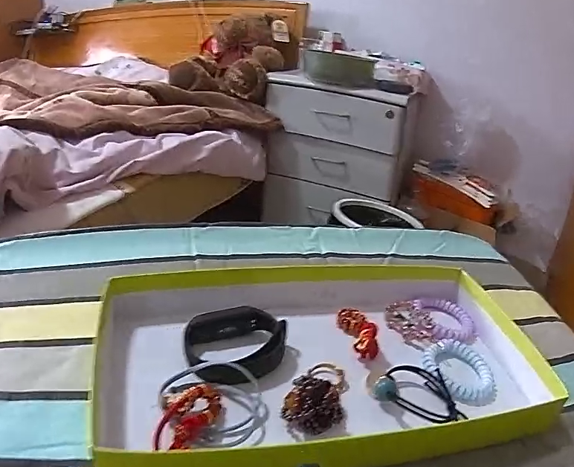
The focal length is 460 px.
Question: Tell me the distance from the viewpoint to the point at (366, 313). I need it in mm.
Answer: About 340mm.

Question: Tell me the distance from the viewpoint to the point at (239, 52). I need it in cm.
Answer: 145.0cm.

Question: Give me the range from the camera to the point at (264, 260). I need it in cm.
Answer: It's about 39.7cm away.

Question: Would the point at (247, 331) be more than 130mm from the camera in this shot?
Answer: yes

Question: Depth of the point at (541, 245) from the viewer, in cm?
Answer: 155.4cm, roughly.

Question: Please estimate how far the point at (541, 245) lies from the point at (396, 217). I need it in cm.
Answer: The distance is about 73.0cm.

